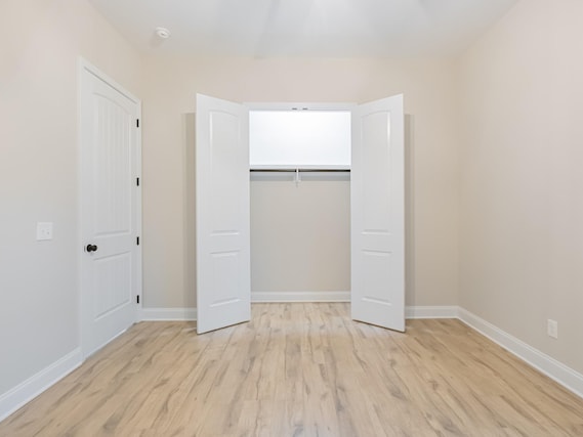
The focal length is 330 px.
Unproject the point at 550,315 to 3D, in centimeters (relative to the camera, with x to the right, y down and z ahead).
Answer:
(187, 70, 231)

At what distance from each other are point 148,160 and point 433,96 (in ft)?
10.8

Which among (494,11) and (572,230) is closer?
(572,230)

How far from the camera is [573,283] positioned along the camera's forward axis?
2.12 m

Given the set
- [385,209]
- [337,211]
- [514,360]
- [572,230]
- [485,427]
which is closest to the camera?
[485,427]

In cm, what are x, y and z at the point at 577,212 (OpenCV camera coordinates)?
(186, -4, 209)

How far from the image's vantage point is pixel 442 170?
368 centimetres

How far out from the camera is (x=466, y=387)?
84.7 inches

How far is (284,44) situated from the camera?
11.3 ft

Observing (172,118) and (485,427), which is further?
(172,118)

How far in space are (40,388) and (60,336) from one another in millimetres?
342

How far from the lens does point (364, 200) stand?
3487mm

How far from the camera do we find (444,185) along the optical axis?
12.1ft

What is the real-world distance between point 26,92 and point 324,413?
267 centimetres

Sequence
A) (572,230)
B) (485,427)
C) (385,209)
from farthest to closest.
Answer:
(385,209), (572,230), (485,427)

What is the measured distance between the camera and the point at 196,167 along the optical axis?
3373mm

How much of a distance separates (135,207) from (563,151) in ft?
12.4

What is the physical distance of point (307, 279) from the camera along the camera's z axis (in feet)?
14.2

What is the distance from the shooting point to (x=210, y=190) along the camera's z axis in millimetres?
3350

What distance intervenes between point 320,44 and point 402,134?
1279 millimetres

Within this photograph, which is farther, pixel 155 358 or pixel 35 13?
pixel 155 358

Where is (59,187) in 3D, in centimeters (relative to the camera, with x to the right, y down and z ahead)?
(-165, -22, 242)

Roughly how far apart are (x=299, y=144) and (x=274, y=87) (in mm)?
911
